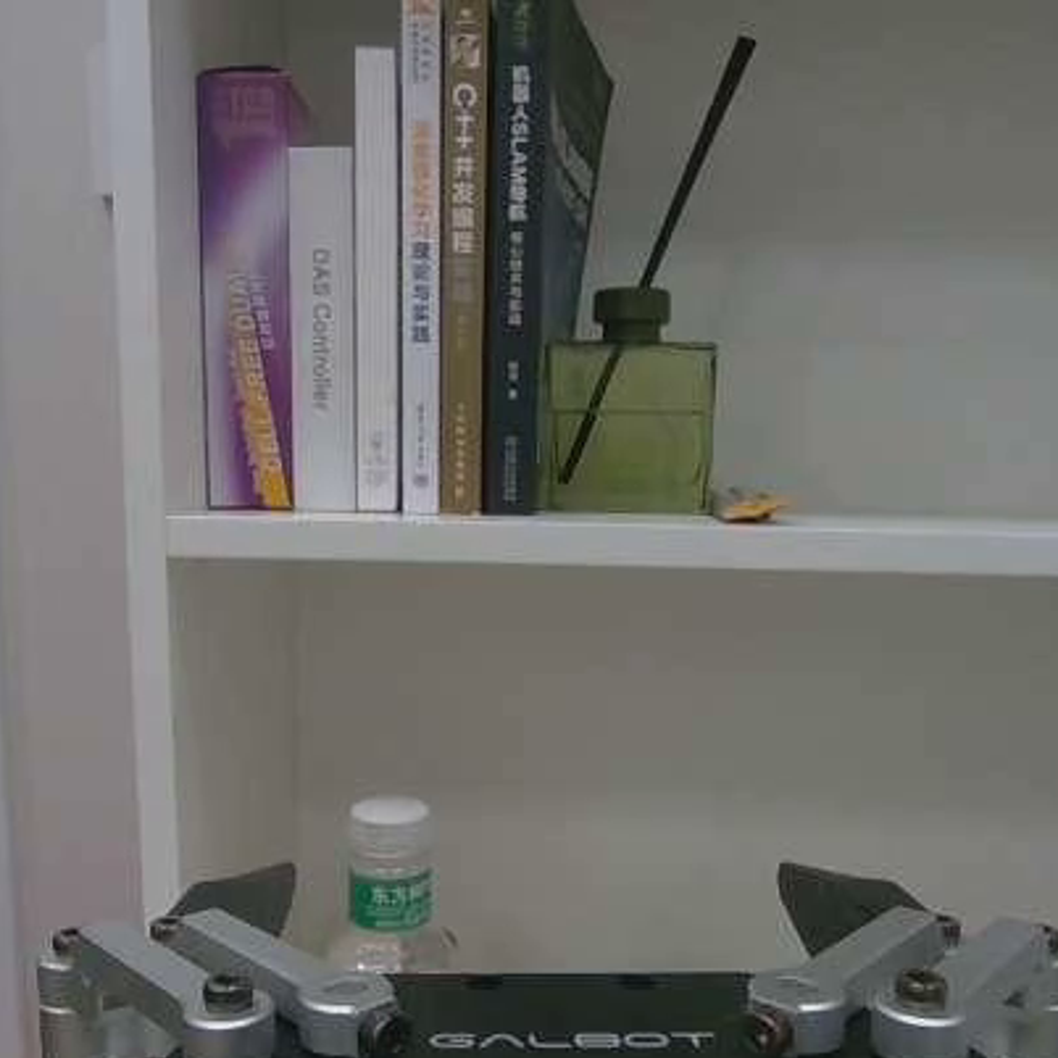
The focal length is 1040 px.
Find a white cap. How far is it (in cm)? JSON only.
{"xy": [385, 827], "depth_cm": 49.7}
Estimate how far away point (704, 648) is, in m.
0.698
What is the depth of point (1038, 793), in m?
0.707
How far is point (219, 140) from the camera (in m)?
0.483
